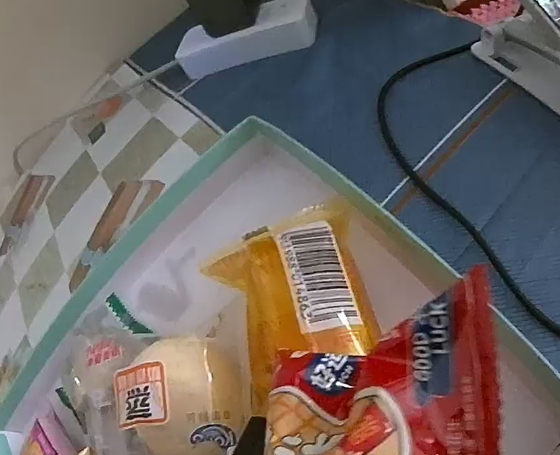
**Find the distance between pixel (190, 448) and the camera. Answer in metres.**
0.142 m

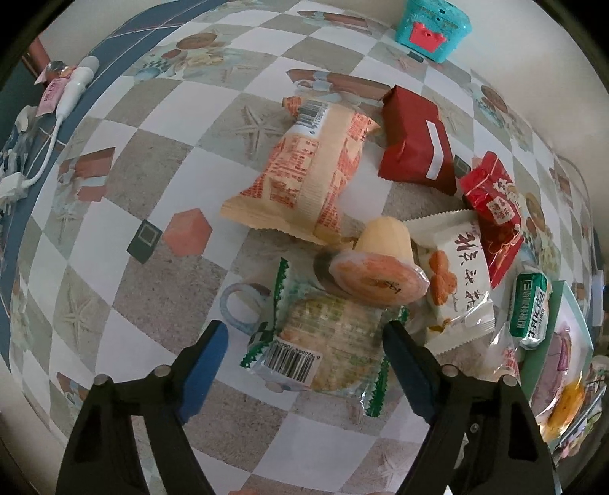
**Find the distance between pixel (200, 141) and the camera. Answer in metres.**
0.136 m

